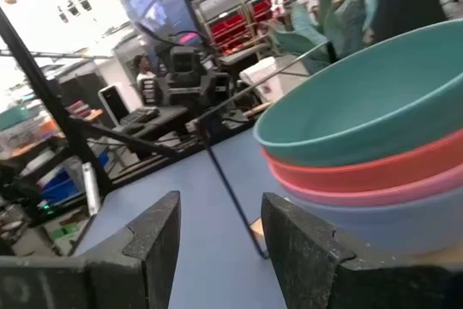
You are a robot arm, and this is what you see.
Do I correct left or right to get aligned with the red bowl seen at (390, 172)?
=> Right
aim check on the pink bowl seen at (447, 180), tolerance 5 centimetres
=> No
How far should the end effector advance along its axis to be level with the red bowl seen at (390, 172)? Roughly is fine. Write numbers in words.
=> Five centimetres
